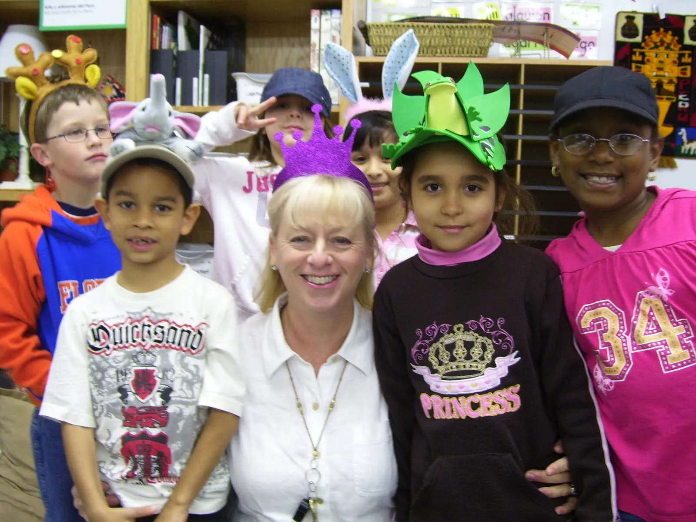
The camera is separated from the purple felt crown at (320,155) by 135 cm.
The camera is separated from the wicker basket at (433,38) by 219 cm.
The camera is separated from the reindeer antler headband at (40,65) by 158 cm.
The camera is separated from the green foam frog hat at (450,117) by 127 cm.
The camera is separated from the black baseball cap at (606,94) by 127 cm.
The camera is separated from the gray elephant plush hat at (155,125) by 135 cm.
